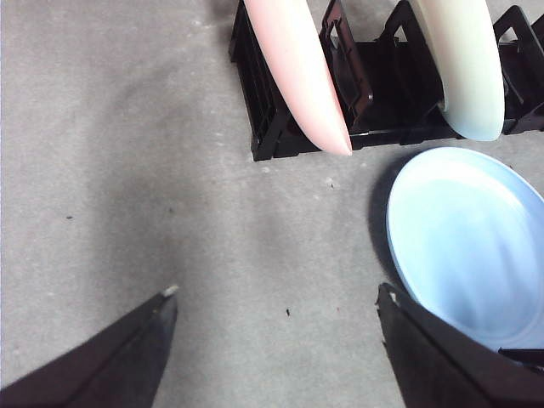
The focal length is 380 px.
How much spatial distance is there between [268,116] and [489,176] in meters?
0.252

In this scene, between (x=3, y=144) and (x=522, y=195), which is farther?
(x=522, y=195)

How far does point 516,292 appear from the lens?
37.1 cm

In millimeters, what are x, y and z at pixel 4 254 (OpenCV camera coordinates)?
(-194, 35, 273)

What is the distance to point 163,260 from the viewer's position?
30.0 centimetres

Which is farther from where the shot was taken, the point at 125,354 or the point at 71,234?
the point at 71,234

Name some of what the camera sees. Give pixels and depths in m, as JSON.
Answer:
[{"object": "blue plate", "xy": [467, 239], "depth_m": 0.379}, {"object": "pale green plate", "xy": [463, 59], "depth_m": 0.267}, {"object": "rack", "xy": [382, 94], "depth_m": 0.390}, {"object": "pink plate", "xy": [297, 69], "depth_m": 0.239}]

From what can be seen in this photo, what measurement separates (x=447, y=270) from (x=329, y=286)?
0.119 metres

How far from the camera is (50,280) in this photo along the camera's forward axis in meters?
0.275

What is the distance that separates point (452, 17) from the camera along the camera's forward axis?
0.842 ft

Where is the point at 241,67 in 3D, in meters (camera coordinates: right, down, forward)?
(-0.035, -0.131, 0.370)

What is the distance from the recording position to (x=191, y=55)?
1.220 feet

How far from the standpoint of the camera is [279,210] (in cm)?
34.0

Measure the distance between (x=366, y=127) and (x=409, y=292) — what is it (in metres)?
0.154

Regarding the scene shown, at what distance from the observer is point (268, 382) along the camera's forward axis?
0.289 meters

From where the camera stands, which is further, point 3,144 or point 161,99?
point 161,99

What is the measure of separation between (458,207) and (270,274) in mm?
208

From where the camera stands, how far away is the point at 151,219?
308 mm
